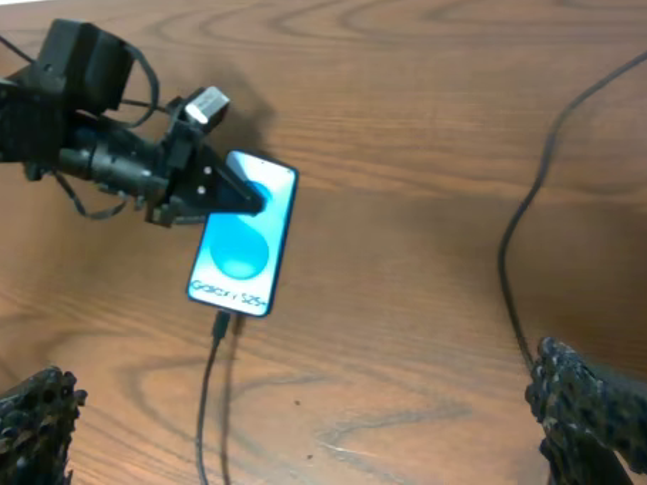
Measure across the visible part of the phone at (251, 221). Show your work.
Physical size ≈ 15.5 cm
Edges: (225, 309), (269, 161)
Size in pixels = √((269 - 225)² + (309 - 161)²) = 154 px
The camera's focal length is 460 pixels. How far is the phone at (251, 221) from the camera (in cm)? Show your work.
Distance = focal length · physical size / size in pixels = 460 · 15.5 / 154 = 46.3 cm
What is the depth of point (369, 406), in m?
0.358
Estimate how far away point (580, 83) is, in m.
0.440
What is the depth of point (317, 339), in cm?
39.4
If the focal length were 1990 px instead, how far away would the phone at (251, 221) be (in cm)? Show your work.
Distance = focal length · physical size / size in pixels = 1990 · 15.5 / 154 = 200.3 cm
